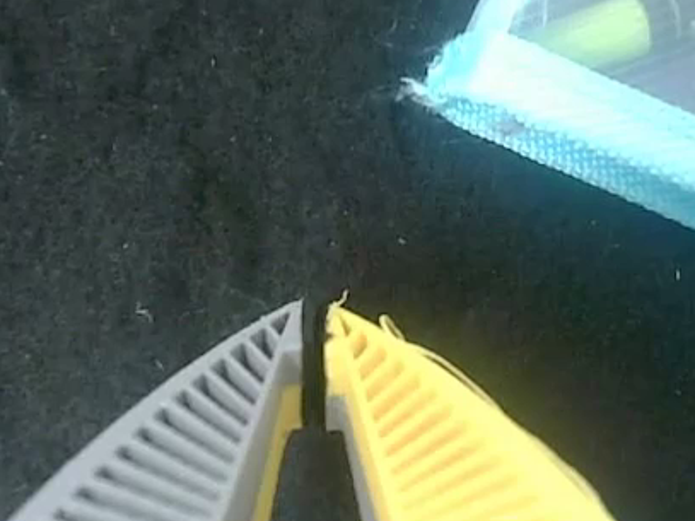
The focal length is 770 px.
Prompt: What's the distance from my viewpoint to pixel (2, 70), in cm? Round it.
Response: ~15 cm

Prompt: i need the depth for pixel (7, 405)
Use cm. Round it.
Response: ~14 cm

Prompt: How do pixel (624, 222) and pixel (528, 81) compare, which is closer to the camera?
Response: pixel (528, 81)

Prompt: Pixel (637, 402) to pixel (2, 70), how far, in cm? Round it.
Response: ~13 cm

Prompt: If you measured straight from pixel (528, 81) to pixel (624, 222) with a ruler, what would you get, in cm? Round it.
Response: ~4 cm

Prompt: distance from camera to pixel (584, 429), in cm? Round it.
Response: ~13 cm

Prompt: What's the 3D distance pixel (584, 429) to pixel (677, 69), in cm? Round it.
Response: ~7 cm

